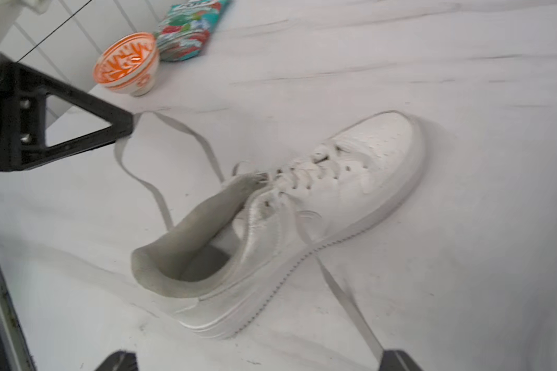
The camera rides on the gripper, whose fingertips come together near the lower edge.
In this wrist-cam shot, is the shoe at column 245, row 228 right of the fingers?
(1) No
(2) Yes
(1) No
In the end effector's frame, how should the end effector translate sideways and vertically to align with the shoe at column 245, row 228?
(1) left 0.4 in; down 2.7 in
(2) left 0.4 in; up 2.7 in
(1) left 0.4 in; down 2.7 in
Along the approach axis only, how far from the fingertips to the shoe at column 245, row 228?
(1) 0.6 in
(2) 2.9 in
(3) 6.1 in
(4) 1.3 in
(3) 6.1 in
